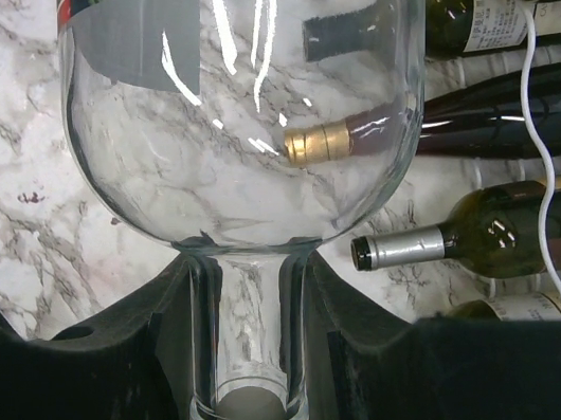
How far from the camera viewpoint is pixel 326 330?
7.4cm

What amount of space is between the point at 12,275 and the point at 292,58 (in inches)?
15.62

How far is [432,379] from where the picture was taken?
1.34 inches

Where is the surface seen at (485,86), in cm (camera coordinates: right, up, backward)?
(16.2, 9.8, -32.6)

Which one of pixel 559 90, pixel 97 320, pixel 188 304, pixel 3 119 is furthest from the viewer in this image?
pixel 3 119

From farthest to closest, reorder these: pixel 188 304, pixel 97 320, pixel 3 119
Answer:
pixel 3 119, pixel 188 304, pixel 97 320

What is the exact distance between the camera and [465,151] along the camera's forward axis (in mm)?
332

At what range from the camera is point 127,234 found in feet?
1.248

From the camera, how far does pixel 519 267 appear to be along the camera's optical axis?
31.8 cm

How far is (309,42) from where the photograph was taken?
0.294 ft

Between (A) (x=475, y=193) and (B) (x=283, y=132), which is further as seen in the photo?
(A) (x=475, y=193)

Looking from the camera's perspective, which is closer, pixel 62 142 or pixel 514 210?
pixel 514 210

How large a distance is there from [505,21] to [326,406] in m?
0.326

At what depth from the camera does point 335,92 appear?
0.309 ft

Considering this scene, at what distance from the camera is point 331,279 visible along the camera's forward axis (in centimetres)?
10.5

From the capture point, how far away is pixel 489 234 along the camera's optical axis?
320mm

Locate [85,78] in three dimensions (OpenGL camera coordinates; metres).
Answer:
(-0.045, 0.031, -0.094)

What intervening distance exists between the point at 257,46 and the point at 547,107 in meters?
0.305

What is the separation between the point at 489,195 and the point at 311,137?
28.1 centimetres

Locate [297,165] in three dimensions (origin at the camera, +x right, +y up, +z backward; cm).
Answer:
(0.4, 1.0, -9.6)

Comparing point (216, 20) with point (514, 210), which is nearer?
point (216, 20)

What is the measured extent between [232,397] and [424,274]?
30.6 centimetres

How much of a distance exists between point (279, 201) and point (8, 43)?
0.401m
